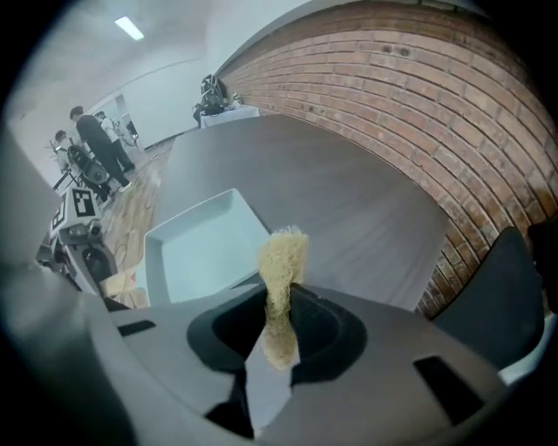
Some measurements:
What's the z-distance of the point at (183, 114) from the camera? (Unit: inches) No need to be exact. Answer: 102
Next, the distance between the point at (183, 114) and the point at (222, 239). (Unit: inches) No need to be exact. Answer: 178
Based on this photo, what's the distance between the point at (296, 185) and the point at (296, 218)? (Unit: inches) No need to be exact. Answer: 4
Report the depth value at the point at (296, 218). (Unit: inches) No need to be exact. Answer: 10
